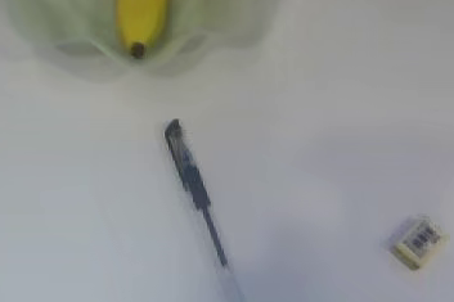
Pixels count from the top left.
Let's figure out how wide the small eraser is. The real-world width of the small eraser is close to 2.3 cm.
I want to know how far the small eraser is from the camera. From where the picture was taken, the small eraser is about 42.3 cm away.
